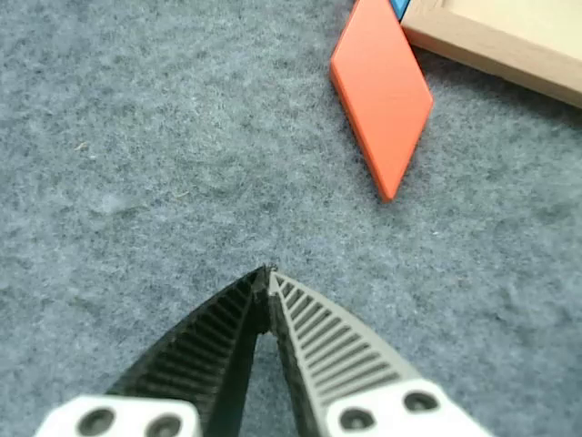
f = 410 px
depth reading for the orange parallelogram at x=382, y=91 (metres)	0.13
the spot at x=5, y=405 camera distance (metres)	0.14
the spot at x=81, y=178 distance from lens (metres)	0.14
